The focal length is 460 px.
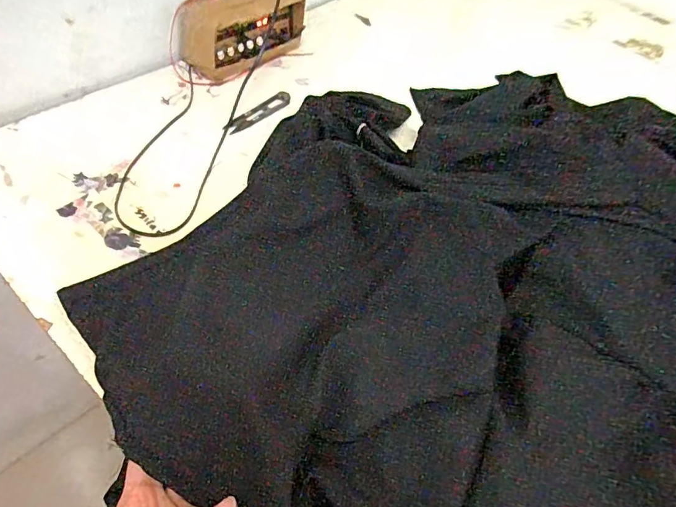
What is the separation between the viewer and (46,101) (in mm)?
599

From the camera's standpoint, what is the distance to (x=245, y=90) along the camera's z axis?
0.653 m

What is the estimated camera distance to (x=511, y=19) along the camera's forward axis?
3.217 feet

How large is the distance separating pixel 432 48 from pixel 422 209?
0.465 m

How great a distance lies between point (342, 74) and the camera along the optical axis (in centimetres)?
73.6

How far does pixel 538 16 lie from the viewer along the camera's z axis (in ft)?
3.249

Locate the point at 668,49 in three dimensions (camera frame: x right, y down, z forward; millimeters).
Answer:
(566, -347, 930)

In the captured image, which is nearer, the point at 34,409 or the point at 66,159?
the point at 66,159

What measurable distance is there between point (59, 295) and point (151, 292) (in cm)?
9.1

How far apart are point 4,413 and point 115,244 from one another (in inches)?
26.72

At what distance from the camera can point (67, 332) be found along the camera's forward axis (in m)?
0.391

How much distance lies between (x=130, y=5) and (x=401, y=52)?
419 mm

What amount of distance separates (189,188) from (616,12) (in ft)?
3.008

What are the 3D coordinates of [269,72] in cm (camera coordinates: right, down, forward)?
(-10.4, -26.1, 69.7)

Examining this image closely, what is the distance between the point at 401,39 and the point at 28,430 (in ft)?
3.490

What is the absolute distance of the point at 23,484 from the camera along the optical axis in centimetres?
92.5

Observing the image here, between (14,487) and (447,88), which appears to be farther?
(14,487)

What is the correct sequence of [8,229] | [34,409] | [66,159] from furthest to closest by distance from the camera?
[34,409], [66,159], [8,229]

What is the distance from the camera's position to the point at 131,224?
481 mm

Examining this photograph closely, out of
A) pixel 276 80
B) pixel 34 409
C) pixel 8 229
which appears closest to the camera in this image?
pixel 8 229

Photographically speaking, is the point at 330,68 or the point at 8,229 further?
the point at 330,68

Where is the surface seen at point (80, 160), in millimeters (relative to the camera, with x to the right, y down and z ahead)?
(-303, -109, 523)

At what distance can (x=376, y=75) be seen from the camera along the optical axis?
747 mm
